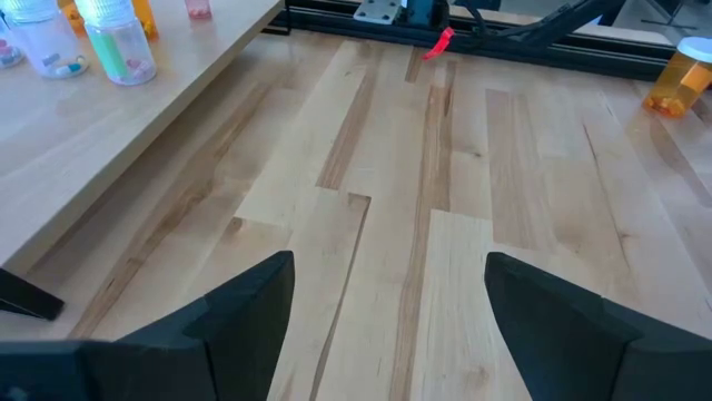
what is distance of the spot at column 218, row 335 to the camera 6.1 cm
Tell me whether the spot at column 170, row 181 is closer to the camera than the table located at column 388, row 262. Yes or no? No
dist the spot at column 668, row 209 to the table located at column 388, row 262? 22.4 cm
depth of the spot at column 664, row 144 33.2 cm
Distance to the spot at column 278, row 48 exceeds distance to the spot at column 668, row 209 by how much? 15.4 cm
